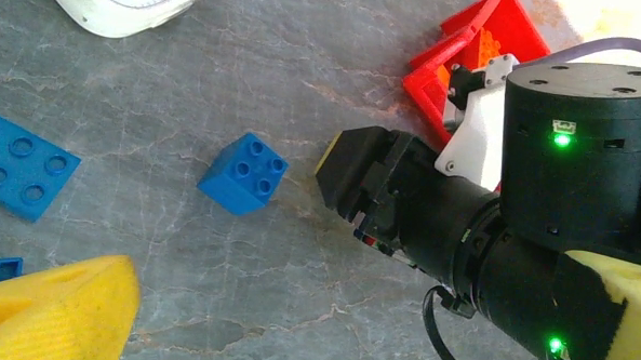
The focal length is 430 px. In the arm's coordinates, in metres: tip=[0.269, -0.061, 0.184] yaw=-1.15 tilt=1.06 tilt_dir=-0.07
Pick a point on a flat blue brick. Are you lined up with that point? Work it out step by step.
Flat blue brick: pixel (29, 165)
Going straight down, the gripper lands at: (125, 294)
Error right in the image ≈ -0.057 m
Error up in the image ≈ 0.053 m
Image right, in the arm's axes = (cos(yaw), sin(yaw)) = (cos(-1.15), sin(-1.15)) = (0.408, -0.913)
Image up, in the arm's axes = (-sin(yaw), cos(yaw)) = (0.913, 0.408)
Move = error right × image right + error up × image up = -0.057 × (0.408, -0.913) + 0.053 × (0.913, 0.408) = (0.025, 0.074) m
Goal = tip + move = (0.269, -0.061) + (0.025, 0.074) = (0.294, 0.013) m
Length of the move = √(0.025² + 0.074²) = 0.078 m
Lined up (within 0.02 m)? 0.078 ≥ 0.02, so no
